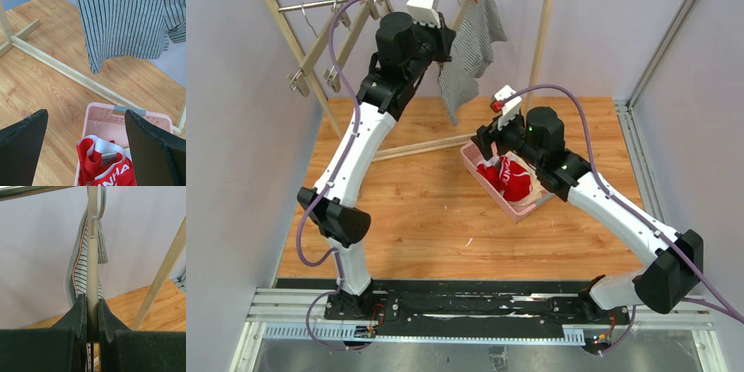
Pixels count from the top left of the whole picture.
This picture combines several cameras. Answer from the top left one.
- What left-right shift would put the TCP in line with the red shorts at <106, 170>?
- 3.1 centimeters right.
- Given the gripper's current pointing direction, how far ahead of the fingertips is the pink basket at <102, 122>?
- 15.6 centimeters.
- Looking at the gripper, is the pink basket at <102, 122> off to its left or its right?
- Right.
